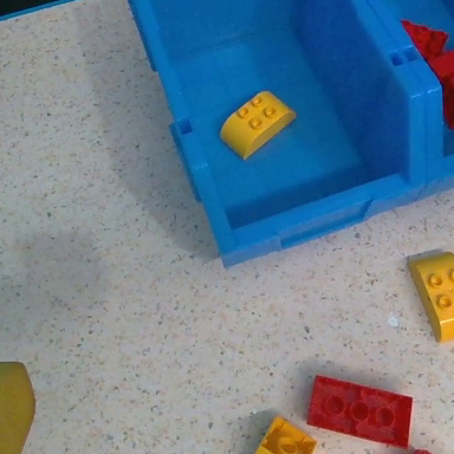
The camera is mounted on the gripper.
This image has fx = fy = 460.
[request] To push the yellow block near column 443, row 285 toward the small yellow lego near column 265, row 115, which side of the yellow block near column 443, row 285 does my hand go on, right or left, from the camera's view?
[reply] Right.
[request] To find the red lego near column 343, row 407 in a copy of this photo rotated 180 degrees, should you look on the left or right?
[reply] Left.
[request] Counting items across the picture from one side, which side, right or left, should you count from for the red lego near column 343, row 407 to be counted before the yellow block near column 443, row 285?
[reply] Left.
[request] If objects in the photo were listed from top to bottom, which of the small yellow lego near column 265, row 115 or the red lego near column 343, row 407 would come earlier?
[reply] The small yellow lego.
